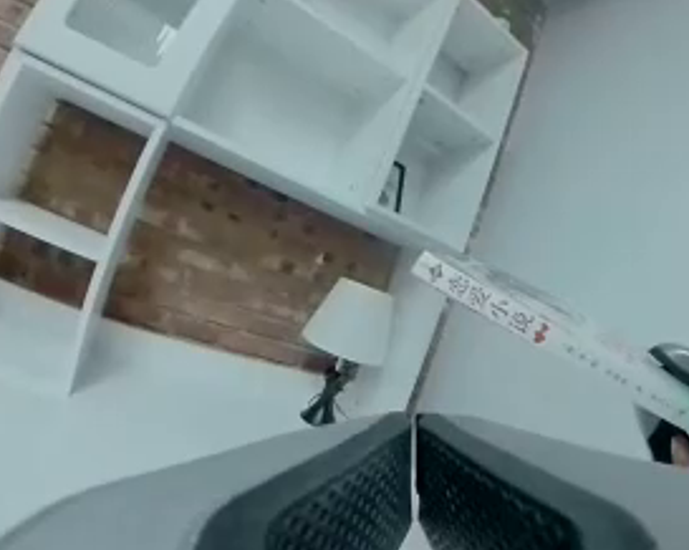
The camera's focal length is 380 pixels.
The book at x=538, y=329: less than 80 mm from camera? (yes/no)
No.
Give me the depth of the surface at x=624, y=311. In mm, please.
That's 783 mm.
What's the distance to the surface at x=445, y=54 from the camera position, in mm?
I'd say 1019 mm.
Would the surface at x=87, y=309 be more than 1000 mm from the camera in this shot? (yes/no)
No.
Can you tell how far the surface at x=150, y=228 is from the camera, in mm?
The surface at x=150, y=228 sits about 881 mm away.
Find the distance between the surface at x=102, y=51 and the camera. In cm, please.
Depth: 51.5 cm.
